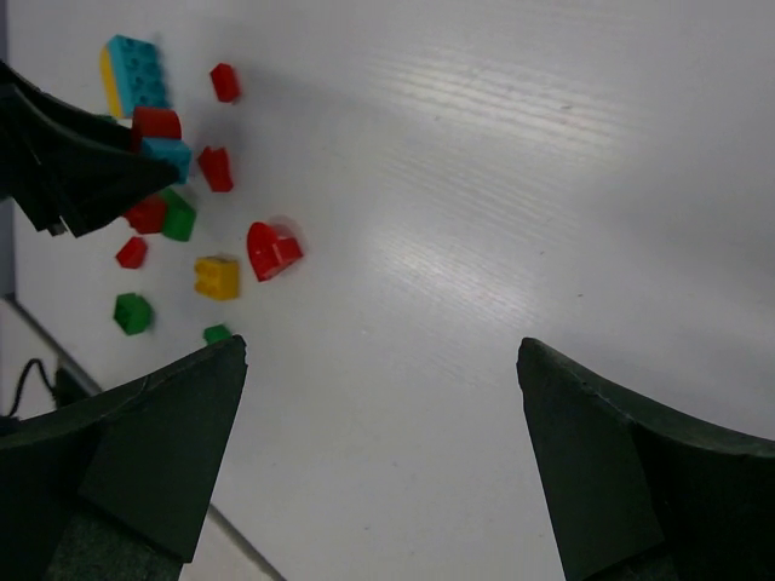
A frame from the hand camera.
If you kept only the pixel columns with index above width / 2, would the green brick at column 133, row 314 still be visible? No
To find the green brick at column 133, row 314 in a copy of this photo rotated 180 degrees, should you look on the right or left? Right
